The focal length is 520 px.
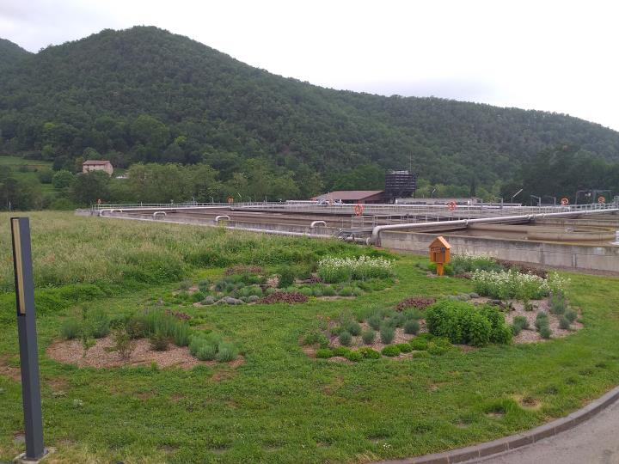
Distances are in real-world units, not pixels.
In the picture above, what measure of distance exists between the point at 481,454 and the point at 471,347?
12.5 ft

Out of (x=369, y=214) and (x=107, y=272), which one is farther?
(x=369, y=214)

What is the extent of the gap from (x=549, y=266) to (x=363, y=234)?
963cm

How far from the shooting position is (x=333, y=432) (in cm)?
591

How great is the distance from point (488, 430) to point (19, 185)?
77.6 metres

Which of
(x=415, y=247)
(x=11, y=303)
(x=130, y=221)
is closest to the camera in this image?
(x=11, y=303)

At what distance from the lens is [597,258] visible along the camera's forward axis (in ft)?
60.4

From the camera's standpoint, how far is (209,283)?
15.6 meters

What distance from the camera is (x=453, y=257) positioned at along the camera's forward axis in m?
20.1

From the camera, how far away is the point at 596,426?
21.3 ft

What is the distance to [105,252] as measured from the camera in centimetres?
1947

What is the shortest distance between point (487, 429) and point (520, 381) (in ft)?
5.78

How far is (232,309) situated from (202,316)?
36.3 inches

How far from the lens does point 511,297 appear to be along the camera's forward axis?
43.5ft

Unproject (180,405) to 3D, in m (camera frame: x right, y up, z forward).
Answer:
(-1.67, -2.25, 6.79)

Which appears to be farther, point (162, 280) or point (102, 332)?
point (162, 280)

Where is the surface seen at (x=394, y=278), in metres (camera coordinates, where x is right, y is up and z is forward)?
(2.67, -1.48, 16.44)

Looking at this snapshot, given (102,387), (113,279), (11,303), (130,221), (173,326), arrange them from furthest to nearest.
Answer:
(130,221) → (113,279) → (11,303) → (173,326) → (102,387)

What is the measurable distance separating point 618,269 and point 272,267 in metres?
12.0

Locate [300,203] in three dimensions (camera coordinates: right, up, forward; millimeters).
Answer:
(-1252, 3995, 72375)

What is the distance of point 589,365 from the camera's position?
8.30m

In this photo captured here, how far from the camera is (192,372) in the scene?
26.3 ft

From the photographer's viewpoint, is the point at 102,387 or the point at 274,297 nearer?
the point at 102,387
